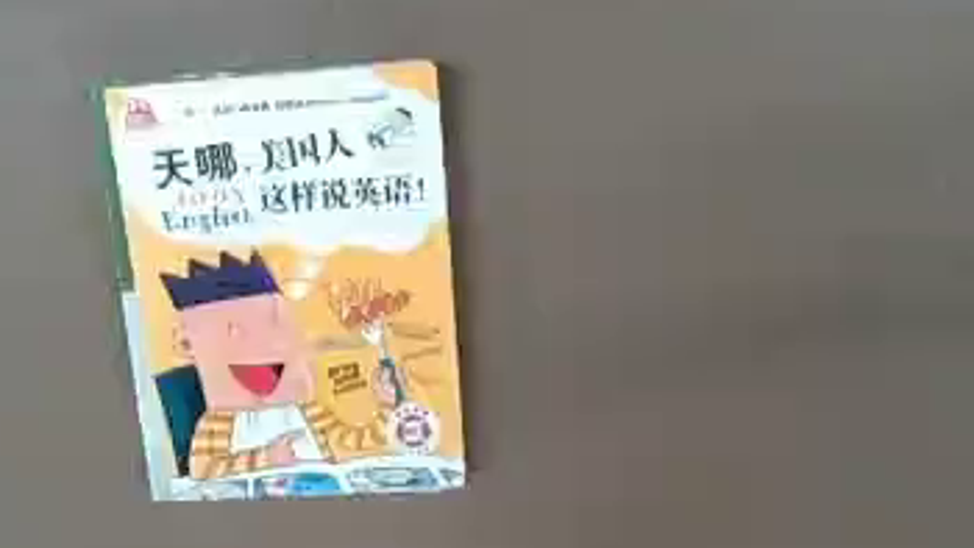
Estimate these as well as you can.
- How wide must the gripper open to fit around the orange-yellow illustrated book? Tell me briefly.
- About 18.1 cm.
